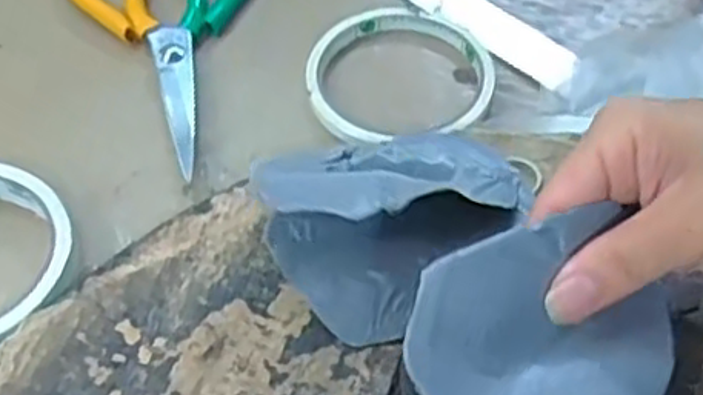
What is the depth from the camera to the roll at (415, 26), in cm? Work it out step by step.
Edge pixels: (304, 75), (496, 75)
Actual span across the line of sight ≈ 9.2 cm
Span in pixels = 496 - 304 = 192 px
Focal length ≈ 910 px
Distance = focal length × actual span / span in pixels = 910 × 9.2 / 192 = 43.6 cm
